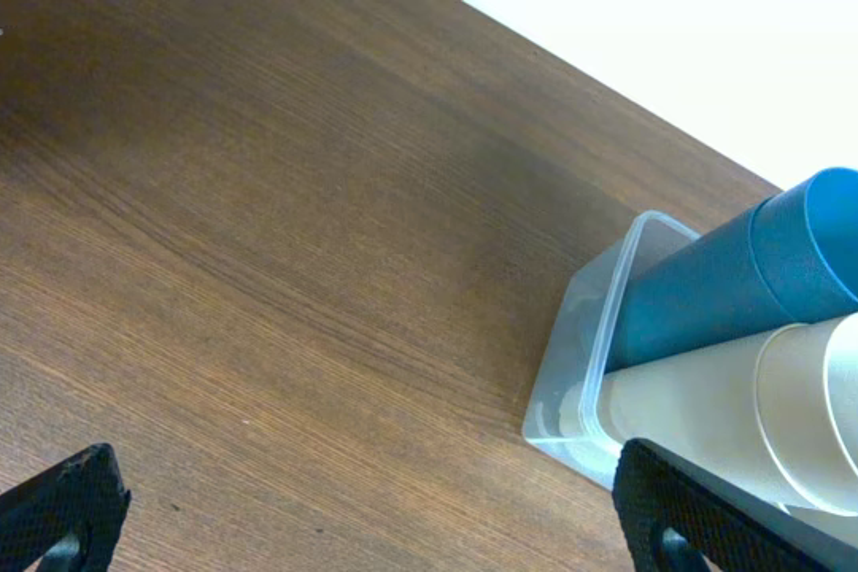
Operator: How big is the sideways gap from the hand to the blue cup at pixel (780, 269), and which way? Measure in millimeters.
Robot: 213 mm to the right
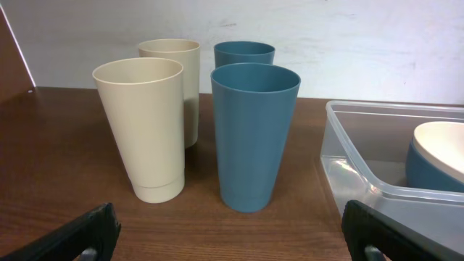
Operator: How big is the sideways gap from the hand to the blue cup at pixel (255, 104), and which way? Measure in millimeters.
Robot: 20 mm to the right
